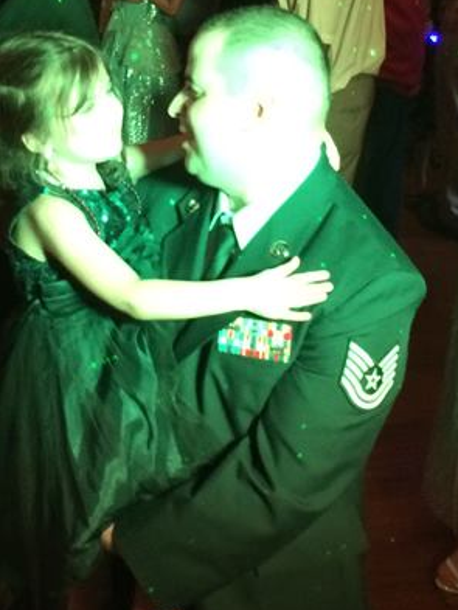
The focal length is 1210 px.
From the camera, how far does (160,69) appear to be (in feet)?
13.9

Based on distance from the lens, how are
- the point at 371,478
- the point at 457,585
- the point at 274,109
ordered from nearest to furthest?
the point at 274,109 → the point at 457,585 → the point at 371,478

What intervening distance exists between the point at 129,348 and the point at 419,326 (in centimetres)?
251

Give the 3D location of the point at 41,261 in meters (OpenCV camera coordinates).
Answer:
(-0.24, -0.06, 1.57)

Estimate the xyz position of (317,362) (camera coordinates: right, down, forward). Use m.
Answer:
(0.10, 0.06, 1.40)

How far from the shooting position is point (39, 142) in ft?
4.97

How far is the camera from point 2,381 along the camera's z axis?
5.44 feet

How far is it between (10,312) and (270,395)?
0.67 m

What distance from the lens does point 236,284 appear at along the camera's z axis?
1.39 metres

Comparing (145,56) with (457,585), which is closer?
(457,585)

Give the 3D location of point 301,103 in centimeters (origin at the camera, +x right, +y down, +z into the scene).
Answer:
(8, -22, 133)

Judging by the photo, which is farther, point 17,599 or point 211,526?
point 17,599

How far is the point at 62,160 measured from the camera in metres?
1.53

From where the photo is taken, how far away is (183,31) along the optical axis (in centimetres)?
423

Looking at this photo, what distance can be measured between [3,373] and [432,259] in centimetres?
300

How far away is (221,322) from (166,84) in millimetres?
2938

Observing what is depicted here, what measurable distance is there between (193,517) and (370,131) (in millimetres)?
2770

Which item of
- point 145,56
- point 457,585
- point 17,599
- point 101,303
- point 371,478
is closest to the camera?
point 101,303

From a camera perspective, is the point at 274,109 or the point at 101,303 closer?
the point at 274,109

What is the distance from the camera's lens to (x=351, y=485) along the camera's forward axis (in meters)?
1.55

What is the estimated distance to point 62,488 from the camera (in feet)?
5.15

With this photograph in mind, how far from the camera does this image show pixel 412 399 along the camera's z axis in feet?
11.7

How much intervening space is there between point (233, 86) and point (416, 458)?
2135 millimetres
